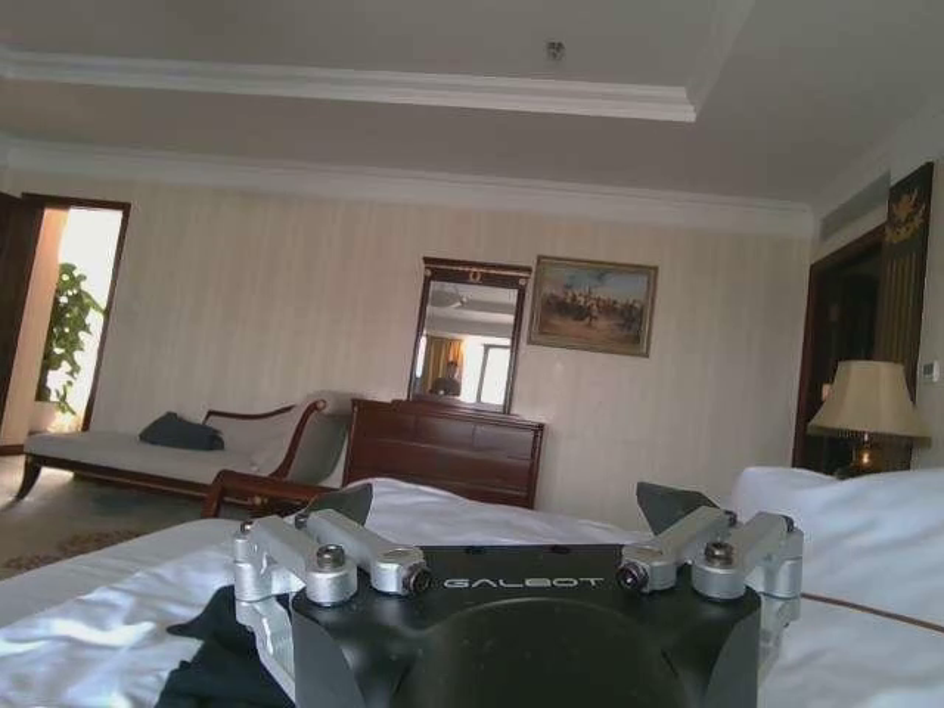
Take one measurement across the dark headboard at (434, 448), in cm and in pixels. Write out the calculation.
True span: about 109.1 cm
Opposite edges: (349, 437), (538, 463)
Apparent span = sqrt((538 - 349)^2 + (463 - 437)^2) = 191 px
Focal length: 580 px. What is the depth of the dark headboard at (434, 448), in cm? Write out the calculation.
Distance from the camera = focal length * true span / apparent span = 580 * 109.1 / 191 = 331.3 cm
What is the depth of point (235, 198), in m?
4.055
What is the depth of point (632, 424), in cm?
358.9
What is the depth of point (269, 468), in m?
3.189
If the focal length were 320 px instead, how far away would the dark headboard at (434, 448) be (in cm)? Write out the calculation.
Distance from the camera = focal length * true span / apparent span = 320 * 109.1 / 191 = 182.8 cm
